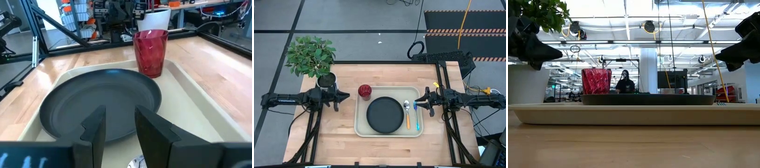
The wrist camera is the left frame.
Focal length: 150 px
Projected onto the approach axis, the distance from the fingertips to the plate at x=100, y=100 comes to 21.4 centimeters.
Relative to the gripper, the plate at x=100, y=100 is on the left.
